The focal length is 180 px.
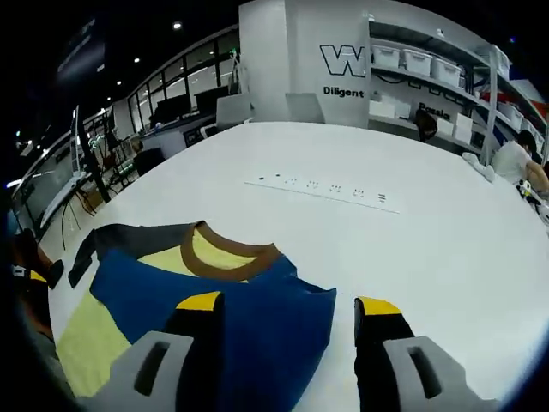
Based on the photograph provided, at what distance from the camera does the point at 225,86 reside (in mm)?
2402

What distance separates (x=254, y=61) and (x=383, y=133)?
82.74 inches

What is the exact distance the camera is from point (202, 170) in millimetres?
427

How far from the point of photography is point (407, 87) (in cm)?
142.2

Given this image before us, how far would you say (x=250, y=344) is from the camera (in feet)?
0.385

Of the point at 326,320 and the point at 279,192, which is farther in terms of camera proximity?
the point at 279,192

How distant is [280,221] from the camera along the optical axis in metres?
0.252

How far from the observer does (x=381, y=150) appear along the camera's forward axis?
1.552 feet

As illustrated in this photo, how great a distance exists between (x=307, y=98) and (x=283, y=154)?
1591 millimetres

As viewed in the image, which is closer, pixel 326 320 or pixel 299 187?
pixel 326 320

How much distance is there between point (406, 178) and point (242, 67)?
2.446 meters

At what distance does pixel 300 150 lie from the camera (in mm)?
471

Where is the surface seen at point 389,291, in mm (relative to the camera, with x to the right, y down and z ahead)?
(109, 79, 154)

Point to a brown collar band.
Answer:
(225, 251)

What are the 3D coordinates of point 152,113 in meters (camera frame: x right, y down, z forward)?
(-3.876, -2.977, 3.609)

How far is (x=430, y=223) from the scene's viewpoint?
222mm

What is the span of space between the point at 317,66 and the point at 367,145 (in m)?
2.096

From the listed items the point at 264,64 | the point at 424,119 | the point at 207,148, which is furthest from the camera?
the point at 264,64
